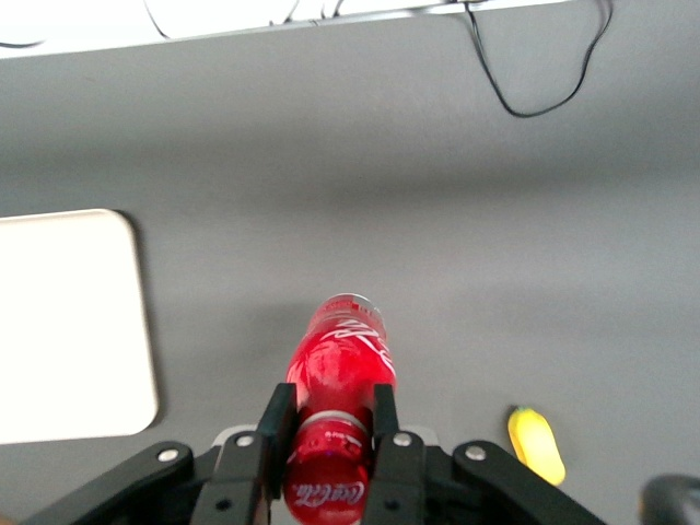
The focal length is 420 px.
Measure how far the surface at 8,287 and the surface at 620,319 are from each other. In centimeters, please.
71.0 centimeters
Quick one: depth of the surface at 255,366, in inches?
19.4 inches
